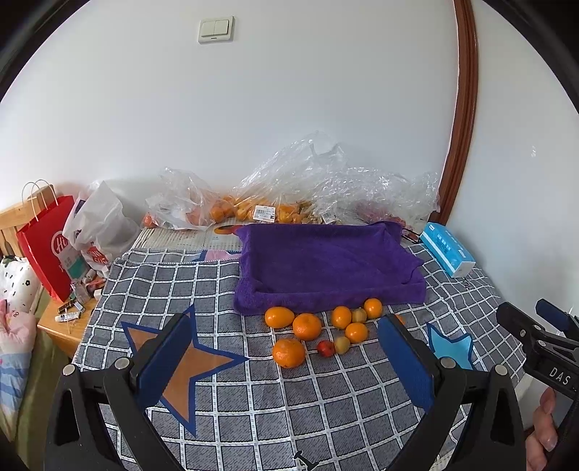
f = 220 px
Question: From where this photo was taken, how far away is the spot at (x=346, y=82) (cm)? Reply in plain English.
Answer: Along the camera's viewing axis, the spot at (x=346, y=82) is 45.5 cm out.

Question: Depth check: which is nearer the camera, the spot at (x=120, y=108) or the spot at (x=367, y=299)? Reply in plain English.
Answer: Looking at the spot at (x=120, y=108) and the spot at (x=367, y=299), the camera sits closer to the spot at (x=367, y=299).

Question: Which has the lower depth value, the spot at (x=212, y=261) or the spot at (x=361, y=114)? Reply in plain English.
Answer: Between the spot at (x=212, y=261) and the spot at (x=361, y=114), the lens is nearest to the spot at (x=212, y=261).

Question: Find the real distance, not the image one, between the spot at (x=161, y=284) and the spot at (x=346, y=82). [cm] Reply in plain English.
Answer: Going straight from the spot at (x=161, y=284) to the spot at (x=346, y=82) covers 65.3 cm.

